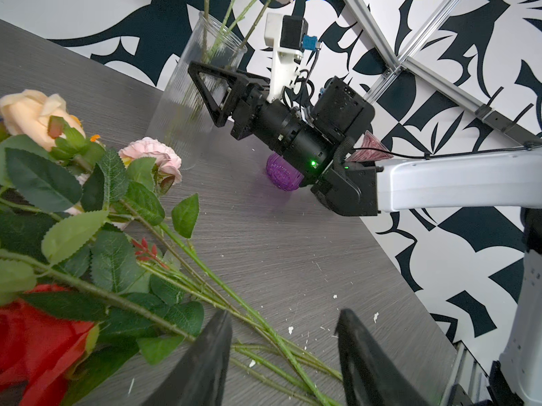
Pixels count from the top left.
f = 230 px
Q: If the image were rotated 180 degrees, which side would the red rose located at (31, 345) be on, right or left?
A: Right
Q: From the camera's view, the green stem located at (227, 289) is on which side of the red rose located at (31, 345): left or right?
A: Right
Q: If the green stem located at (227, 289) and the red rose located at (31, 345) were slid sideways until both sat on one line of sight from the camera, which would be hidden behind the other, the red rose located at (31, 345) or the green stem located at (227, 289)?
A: The green stem
